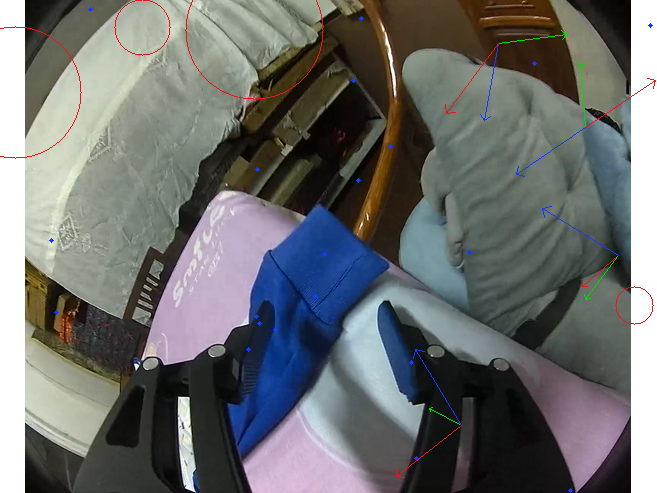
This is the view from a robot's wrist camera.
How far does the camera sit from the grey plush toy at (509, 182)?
15.6 centimetres
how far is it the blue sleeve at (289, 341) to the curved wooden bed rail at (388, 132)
36.6 centimetres
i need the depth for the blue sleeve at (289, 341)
13.8 centimetres
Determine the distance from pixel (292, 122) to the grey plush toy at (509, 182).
105.8 centimetres
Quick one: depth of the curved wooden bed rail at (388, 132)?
35.9 centimetres
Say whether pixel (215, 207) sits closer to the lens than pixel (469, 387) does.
No
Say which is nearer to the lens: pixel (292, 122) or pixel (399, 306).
Pixel (399, 306)
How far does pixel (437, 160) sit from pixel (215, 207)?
43.5 centimetres
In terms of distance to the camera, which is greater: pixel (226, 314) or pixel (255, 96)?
Pixel (255, 96)
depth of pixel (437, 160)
21.6 centimetres
